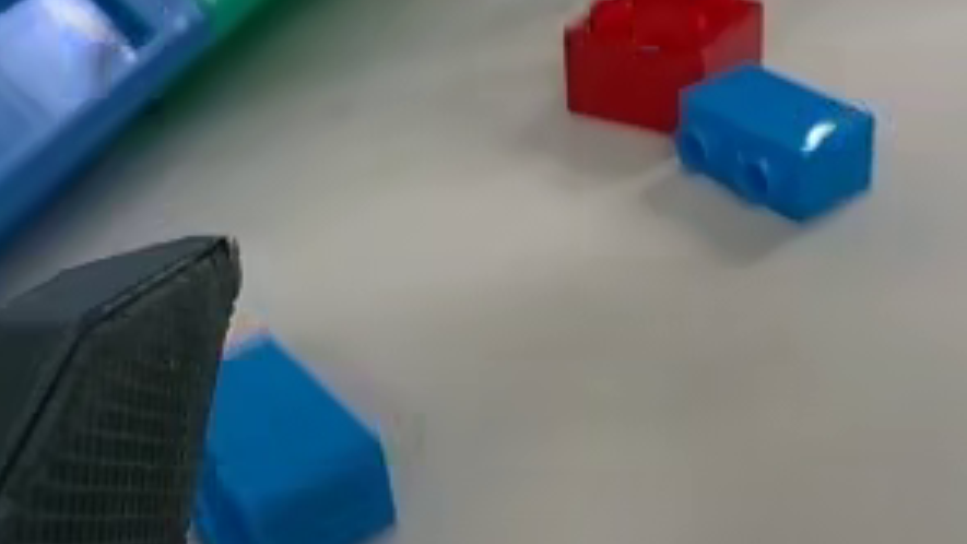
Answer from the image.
Side to side, the width of the block at (762, 136) is about two centimetres.
The object referred to as the block at (762, 136) is roughly four centimetres long.
